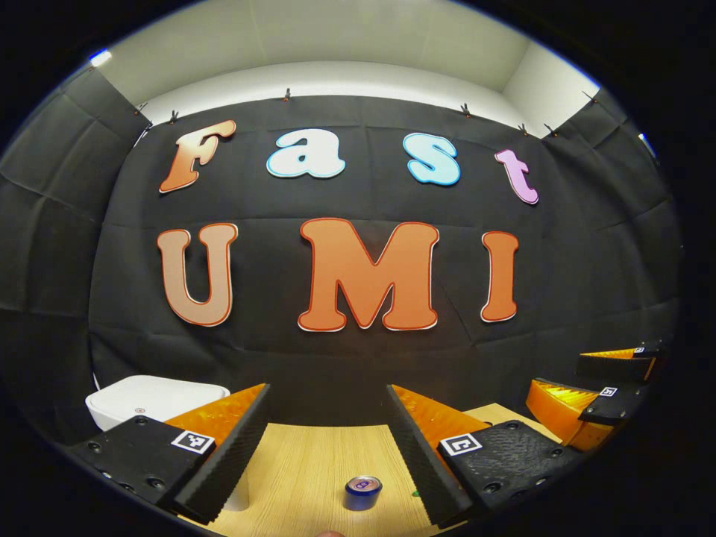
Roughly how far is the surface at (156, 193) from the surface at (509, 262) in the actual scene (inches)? 42.6 inches.
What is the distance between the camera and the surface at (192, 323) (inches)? 20.5 inches.
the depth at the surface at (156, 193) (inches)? 21.2 inches.
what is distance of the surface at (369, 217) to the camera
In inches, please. 22.6 inches.
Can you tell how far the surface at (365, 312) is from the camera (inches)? 21.5 inches.
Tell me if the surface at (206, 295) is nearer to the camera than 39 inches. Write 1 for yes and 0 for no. 1
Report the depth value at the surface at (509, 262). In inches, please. 21.4 inches.
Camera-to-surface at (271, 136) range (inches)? 22.6 inches.
